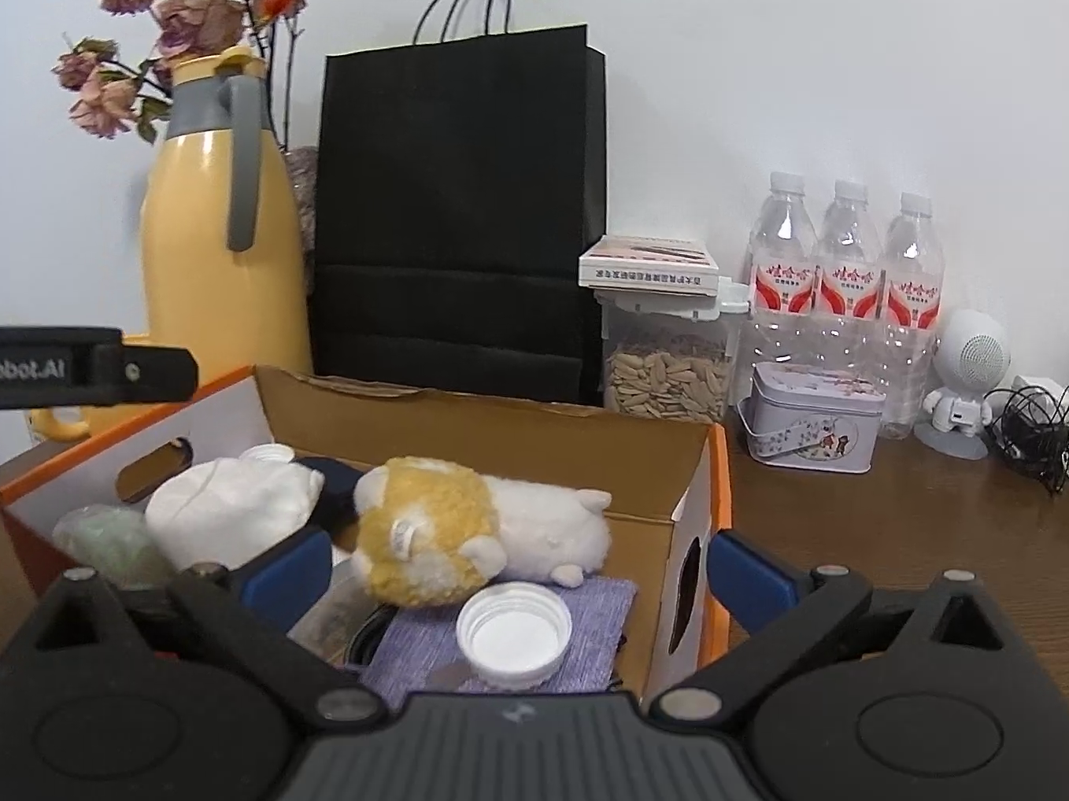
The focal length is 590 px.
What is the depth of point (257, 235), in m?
0.387
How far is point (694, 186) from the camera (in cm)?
50.6
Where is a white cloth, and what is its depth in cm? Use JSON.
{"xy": [225, 510], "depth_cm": 23.9}
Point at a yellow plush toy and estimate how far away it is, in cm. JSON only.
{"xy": [430, 546], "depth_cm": 19.8}
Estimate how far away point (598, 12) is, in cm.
47.3
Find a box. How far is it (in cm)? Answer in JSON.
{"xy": [667, 471], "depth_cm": 33.5}
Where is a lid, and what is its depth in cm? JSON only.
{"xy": [793, 385], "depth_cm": 41.7}
